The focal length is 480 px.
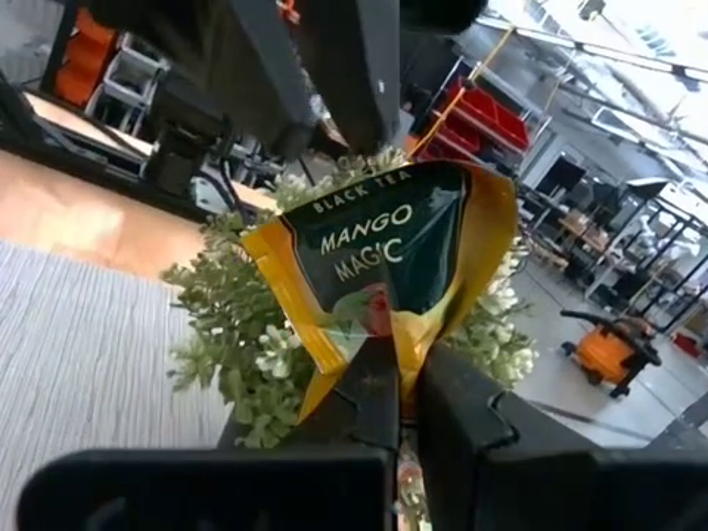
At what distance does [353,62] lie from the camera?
111 millimetres

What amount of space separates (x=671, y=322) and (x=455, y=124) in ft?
10.069

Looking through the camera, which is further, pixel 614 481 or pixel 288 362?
pixel 288 362

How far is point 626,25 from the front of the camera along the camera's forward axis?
4504 mm

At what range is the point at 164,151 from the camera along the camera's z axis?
517 mm

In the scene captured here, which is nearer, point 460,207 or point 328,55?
point 460,207

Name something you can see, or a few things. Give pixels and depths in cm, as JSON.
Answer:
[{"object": "sachet", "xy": [391, 332], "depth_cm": 10.0}]

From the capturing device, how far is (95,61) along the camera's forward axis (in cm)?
215.2

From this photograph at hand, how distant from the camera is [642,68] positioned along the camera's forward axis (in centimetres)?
466.6

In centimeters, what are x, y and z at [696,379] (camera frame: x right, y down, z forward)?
(318.5, 106.2, 439.1)

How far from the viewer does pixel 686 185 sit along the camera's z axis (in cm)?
486.6

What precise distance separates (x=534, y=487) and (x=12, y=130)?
0.564m

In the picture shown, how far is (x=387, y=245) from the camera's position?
101 millimetres

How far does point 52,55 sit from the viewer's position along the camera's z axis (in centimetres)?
212.2

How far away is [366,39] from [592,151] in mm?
5618

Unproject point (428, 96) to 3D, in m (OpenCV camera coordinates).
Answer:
(0.643, -1.456, 4.127)

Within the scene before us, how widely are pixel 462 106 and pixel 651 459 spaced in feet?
14.925

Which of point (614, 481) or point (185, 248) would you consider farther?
point (185, 248)
